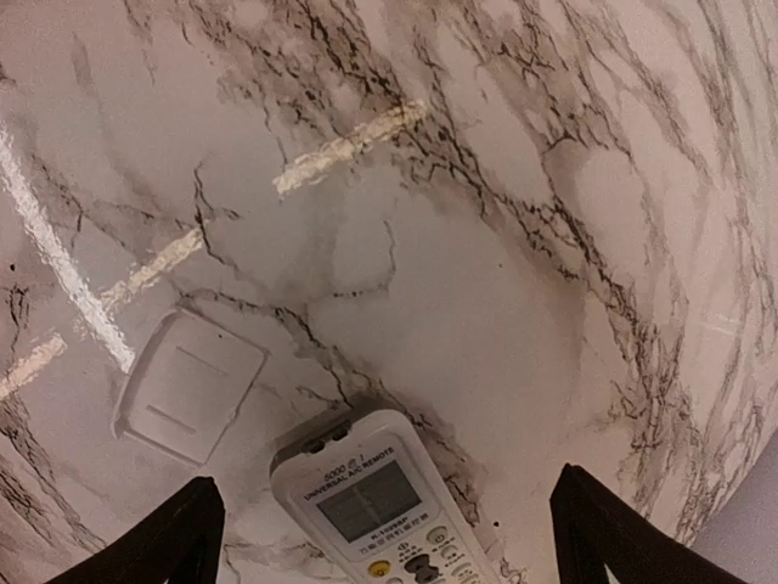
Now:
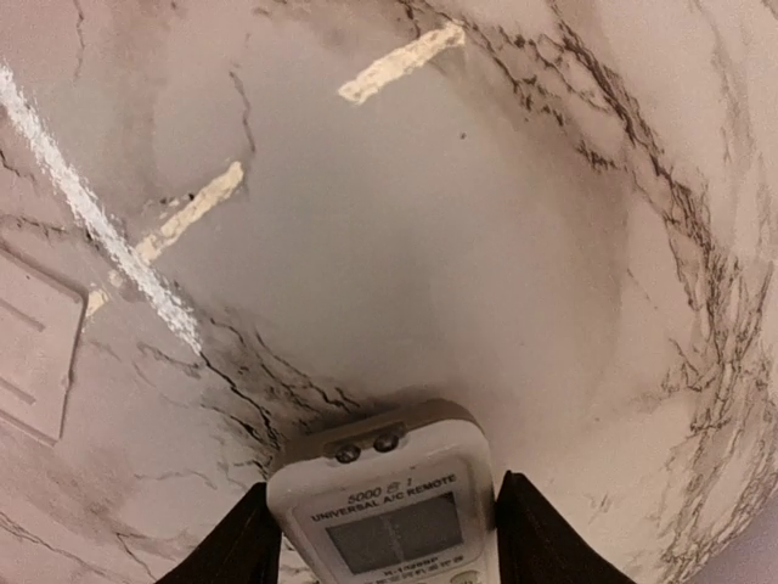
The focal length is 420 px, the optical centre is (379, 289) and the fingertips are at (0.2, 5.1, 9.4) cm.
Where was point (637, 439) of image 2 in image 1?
[594, 453]
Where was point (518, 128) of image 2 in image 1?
[528, 260]
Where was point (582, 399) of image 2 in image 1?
[556, 423]
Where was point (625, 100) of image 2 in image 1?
[585, 238]
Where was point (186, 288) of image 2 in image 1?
[341, 350]
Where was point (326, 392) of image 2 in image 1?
[414, 417]
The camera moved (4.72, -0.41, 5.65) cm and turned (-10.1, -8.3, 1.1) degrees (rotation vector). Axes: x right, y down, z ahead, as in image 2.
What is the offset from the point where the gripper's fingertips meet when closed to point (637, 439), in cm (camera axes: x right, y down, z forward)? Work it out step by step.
Same point in image 1: (594, 453)
Lens distortion: too large to triangulate
Estimated depth ≈ 12.5 cm
Right of the camera ≈ 9.3 cm
Down from the camera ≈ 5.4 cm
From the fingertips = (right, down, depth) − fingertips = (9.3, 5.4, 12.5) − (0.2, 5.1, 9.4) = (9.1, 0.3, 3.1) cm
Between the fingers? no
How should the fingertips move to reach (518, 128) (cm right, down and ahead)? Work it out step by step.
Same point in image 1: (528, 260)
Lens distortion: noticeable, but triangulation still works here
Without the rotation = (528, 260) rotated by (10.1, 8.3, -1.1) degrees = (605, 175)
Disparity in x = 605 − 518 = 87 px
Pixels from centre = 605 − 379 = 226 px
Depth = (focal length × move right − pixels from centre × move ahead) ÷ disparity = (420 × 4.72 − 226 × 5.65) ÷ 87 = (1982.4 − 1276.9) ÷ 87 = 705.5 ÷ 87 = 8.1 cm
Right of the camera ≈ 2.9 cm
Down from the camera ≈ -3.4 cm
From the fingertips = (right, down, depth) − fingertips = (2.9, -3.4, 8.1) − (0.2, 5.1, 9.4) = (2.7, -8.5, -1.3) cm
Between the fingers? no
